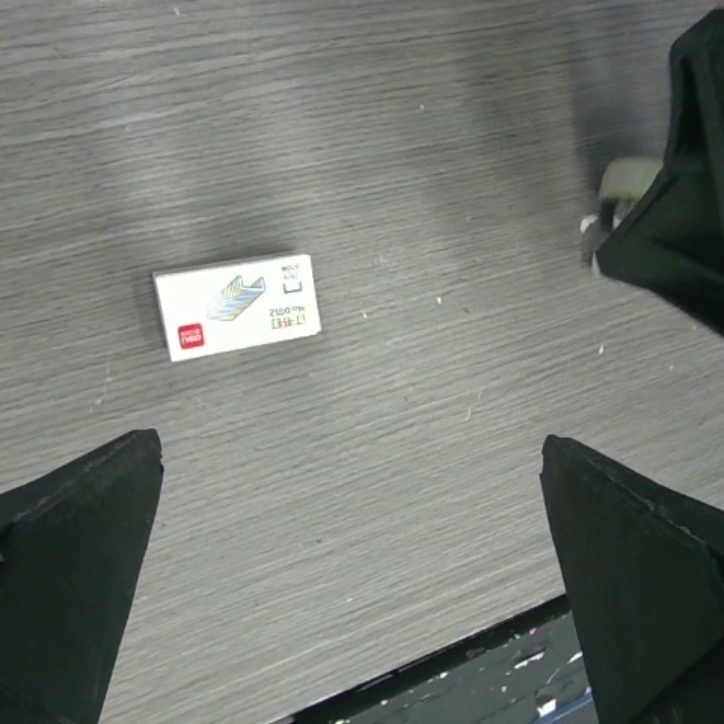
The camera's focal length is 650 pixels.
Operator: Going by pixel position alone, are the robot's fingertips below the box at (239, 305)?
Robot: Yes
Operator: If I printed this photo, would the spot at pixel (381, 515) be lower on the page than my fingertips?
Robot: Yes
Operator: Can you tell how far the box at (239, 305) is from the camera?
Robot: 23.3cm
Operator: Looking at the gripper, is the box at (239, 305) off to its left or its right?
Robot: Left
